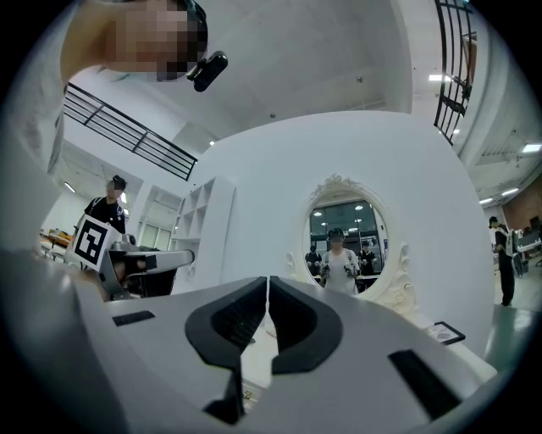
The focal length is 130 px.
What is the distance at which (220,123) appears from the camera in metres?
3.873

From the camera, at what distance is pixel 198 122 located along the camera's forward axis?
3.615 m

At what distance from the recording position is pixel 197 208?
3.949ft

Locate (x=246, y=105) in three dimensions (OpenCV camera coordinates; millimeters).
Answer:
(-843, -3632, 3435)

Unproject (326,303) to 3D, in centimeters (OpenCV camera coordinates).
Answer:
(3.1, 5.1, 6.2)

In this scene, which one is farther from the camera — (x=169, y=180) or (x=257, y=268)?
(x=169, y=180)

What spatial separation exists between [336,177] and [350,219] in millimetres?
251

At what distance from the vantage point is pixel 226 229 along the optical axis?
1.195 meters

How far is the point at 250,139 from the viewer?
5.338 ft

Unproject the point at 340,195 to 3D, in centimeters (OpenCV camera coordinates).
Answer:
(40.3, -11.7, 70.6)

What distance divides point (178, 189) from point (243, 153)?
2222mm

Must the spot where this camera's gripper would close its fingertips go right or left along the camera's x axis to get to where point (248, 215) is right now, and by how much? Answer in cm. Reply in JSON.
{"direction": "left", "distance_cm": 19.8}

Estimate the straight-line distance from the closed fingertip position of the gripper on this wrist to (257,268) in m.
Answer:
0.844

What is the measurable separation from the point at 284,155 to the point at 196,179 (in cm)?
222.0

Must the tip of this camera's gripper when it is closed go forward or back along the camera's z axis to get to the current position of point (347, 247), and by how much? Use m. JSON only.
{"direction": "forward", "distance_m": 0.509}

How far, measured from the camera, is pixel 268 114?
370.1 centimetres

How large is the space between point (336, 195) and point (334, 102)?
443.2 centimetres

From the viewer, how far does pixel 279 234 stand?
2.776 feet

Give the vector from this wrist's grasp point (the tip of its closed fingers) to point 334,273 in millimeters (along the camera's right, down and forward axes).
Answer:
(335, 257, 500)

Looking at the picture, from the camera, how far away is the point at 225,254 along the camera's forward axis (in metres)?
1.111

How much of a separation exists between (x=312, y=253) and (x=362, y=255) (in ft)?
0.894

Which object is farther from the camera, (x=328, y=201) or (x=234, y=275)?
(x=234, y=275)

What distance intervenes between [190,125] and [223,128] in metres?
1.264

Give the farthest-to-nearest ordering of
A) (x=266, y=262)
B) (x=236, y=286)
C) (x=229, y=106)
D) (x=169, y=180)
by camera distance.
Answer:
(x=229, y=106) → (x=169, y=180) → (x=266, y=262) → (x=236, y=286)

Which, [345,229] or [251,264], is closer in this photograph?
[345,229]

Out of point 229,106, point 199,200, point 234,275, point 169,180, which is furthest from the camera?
point 229,106

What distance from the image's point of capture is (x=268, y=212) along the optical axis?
96.7cm
